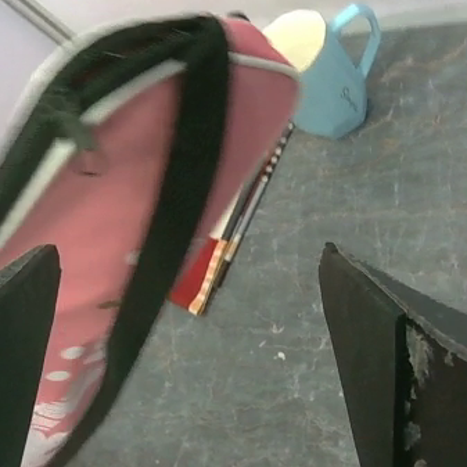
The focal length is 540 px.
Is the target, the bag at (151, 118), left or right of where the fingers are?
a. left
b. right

a. left

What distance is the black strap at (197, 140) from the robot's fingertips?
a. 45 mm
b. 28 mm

a. 45 mm

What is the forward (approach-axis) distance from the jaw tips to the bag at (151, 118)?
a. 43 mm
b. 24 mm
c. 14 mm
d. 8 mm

a. 43 mm

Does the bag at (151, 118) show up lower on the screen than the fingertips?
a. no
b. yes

a. no

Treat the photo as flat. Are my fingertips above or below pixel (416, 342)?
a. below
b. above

b. above

